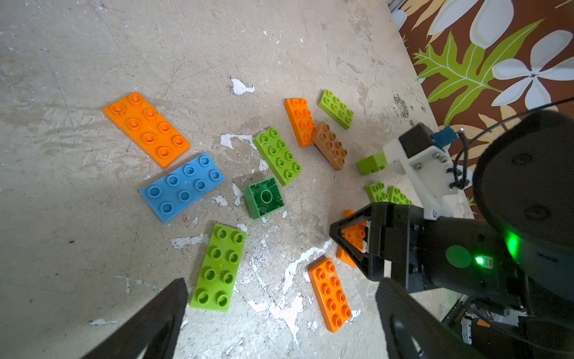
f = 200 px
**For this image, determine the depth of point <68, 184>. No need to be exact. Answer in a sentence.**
Point <68, 184> sits about 6 inches away.

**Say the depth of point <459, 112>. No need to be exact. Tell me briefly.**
Around 22 inches.

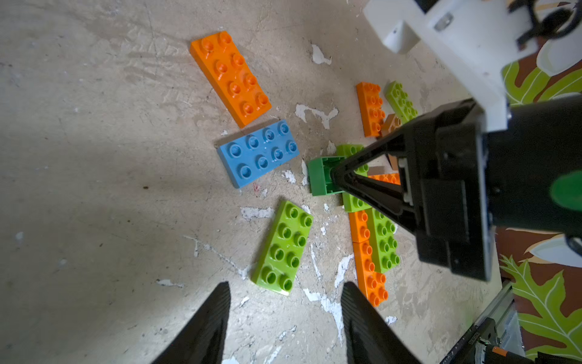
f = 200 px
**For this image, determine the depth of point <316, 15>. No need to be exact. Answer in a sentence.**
Point <316, 15> sits about 9 inches away.

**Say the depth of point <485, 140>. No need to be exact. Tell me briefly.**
Around 3 inches.

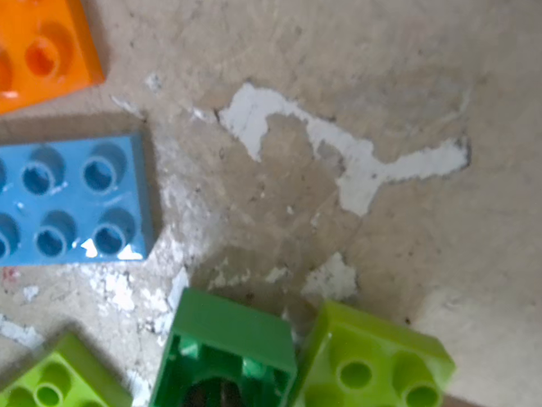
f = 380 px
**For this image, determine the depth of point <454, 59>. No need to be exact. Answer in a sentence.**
Point <454, 59> sits about 4 inches away.

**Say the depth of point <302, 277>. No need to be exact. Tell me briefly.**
Around 4 inches.

